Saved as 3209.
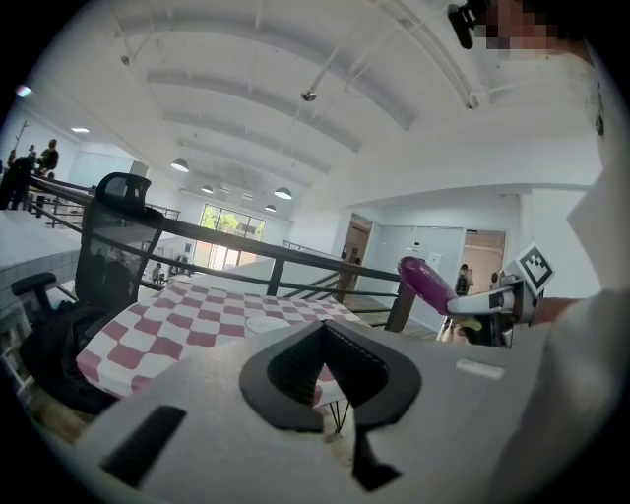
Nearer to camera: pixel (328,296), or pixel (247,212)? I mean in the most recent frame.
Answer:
pixel (328,296)
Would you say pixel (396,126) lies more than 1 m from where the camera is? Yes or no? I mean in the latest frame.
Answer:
yes
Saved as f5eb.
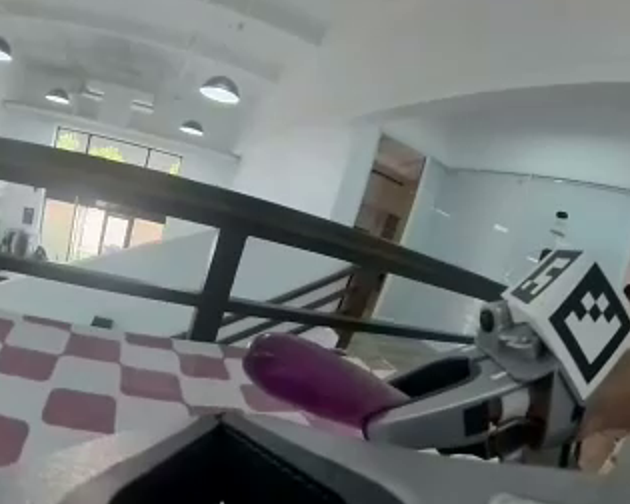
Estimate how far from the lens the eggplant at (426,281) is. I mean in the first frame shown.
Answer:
0.19 m
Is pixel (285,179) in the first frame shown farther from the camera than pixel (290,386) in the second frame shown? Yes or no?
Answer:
yes
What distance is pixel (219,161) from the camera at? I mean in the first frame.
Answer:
4.48 m
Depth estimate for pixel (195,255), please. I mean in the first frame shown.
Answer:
5.44 m
